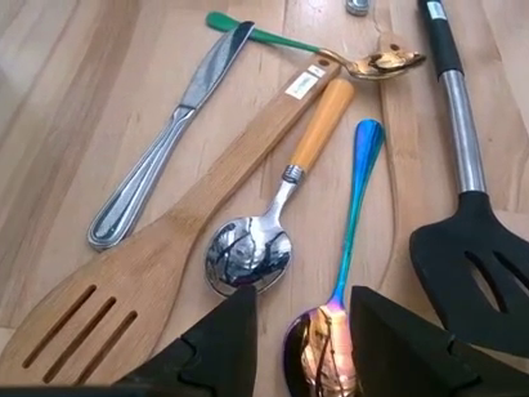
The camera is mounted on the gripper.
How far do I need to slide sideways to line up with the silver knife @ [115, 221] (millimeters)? Left: 92 mm.
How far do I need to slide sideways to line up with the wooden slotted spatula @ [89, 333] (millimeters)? Left: 91 mm.
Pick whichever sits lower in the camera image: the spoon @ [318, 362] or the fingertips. The spoon @ [318, 362].
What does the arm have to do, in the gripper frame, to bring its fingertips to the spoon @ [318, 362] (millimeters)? Right: 11 mm; down: 56 mm; forward: 52 mm.
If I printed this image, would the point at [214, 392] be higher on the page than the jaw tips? No.
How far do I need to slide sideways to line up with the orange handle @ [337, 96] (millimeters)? Right: 37 mm.
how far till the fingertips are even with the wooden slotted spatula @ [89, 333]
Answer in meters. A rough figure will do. 0.06 m.
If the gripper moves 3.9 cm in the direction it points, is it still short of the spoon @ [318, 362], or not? Yes.
